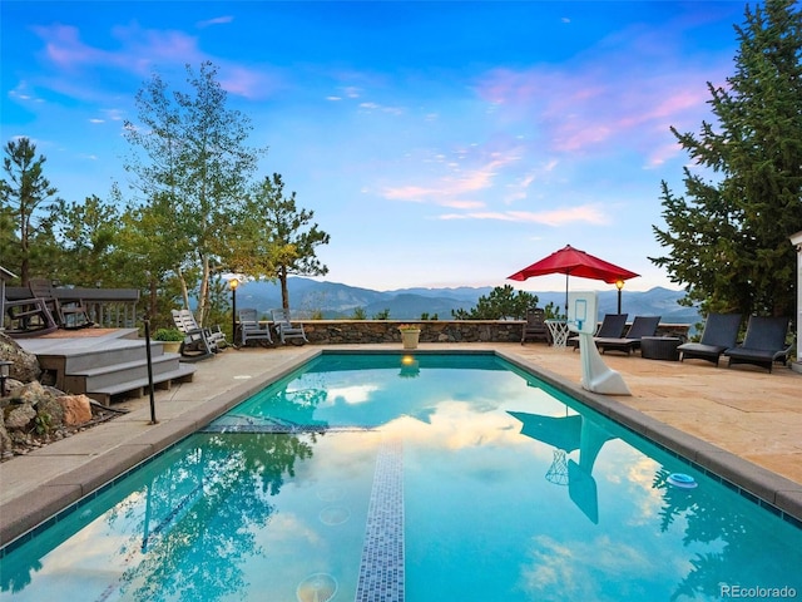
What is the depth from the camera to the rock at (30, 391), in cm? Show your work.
Edges: (12, 398), (40, 383)
Real size across the view ≈ 25.9 cm
Apparent size = √((40 - 12)² + (398 - 383)²) = 32 px
Focal length ≈ 460 px
Distance from the camera = focal length × real size / apparent size = 460 × 25.9 / 32 = 372.3 cm
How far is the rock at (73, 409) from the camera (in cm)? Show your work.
Edges: (62, 411), (91, 411)
Real size across the view ≈ 25.9 cm
Apparent size = 91 - 62 = 29 px
Distance from the camera = focal length × real size / apparent size = 460 × 25.9 / 29 = 410.8 cm
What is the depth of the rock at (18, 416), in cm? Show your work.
Edges: (7, 427), (32, 406)
Real size across the view ≈ 25.3 cm
Apparent size = √((32 - 7)² + (427 - 406)²) = 33 px
Distance from the camera = focal length × real size / apparent size = 460 × 25.3 / 33 = 352.7 cm
